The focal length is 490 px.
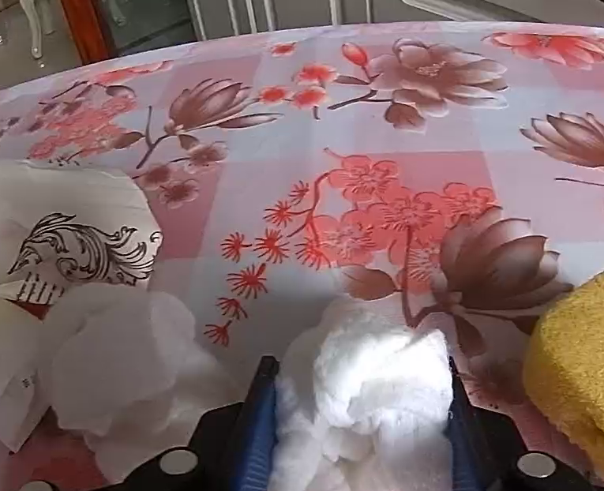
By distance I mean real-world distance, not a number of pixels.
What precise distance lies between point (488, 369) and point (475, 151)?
4.07 inches

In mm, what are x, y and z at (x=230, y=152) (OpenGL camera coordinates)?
(-34, 43, -221)

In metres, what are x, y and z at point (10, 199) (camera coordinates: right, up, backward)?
(-0.095, 0.015, -0.137)

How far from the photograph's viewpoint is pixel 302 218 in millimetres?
184

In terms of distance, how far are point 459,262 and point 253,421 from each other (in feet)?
0.320

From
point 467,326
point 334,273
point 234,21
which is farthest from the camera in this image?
point 234,21

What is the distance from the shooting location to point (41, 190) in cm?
14.6

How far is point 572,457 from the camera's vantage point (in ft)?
0.352

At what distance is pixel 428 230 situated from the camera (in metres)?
0.172

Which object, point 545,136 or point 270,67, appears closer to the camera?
point 545,136

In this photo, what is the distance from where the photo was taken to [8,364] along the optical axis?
0.133 meters

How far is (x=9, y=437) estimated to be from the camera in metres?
0.129

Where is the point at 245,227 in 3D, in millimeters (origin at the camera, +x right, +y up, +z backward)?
(-21, 7, -186)

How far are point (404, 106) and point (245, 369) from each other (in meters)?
0.150

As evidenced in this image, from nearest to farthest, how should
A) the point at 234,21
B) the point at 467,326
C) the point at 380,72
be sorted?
the point at 467,326, the point at 380,72, the point at 234,21

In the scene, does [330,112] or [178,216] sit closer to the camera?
[178,216]

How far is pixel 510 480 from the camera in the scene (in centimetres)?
7.1

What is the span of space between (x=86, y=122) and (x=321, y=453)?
0.812ft

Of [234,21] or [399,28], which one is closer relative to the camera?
[399,28]

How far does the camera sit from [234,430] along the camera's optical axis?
8.9 cm

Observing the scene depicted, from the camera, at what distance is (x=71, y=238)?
146 mm

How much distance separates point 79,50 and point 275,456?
4.771ft

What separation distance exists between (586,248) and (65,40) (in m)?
2.900
